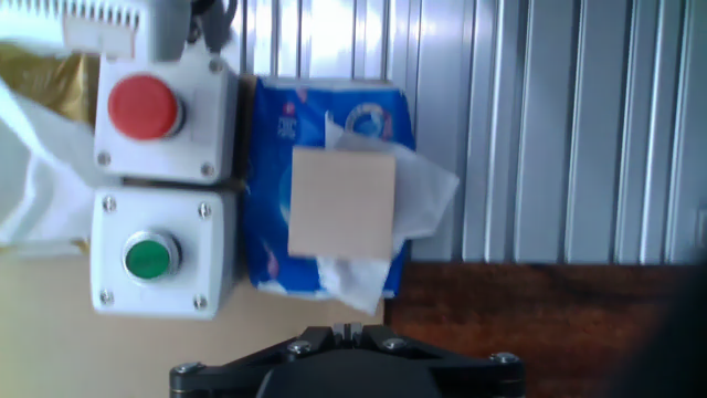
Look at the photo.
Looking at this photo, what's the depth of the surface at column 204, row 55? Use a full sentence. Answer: In this image, the depth of the surface at column 204, row 55 is roughly 28.3cm.
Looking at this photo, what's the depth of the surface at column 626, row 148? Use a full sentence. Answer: In this image, the depth of the surface at column 626, row 148 is roughly 37.3cm.
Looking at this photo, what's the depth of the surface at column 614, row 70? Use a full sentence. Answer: In this image, the depth of the surface at column 614, row 70 is roughly 36.8cm.
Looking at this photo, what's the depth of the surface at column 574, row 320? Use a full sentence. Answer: In this image, the depth of the surface at column 574, row 320 is roughly 38.2cm.
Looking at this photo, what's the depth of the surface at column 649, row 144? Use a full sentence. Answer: In this image, the depth of the surface at column 649, row 144 is roughly 37.4cm.
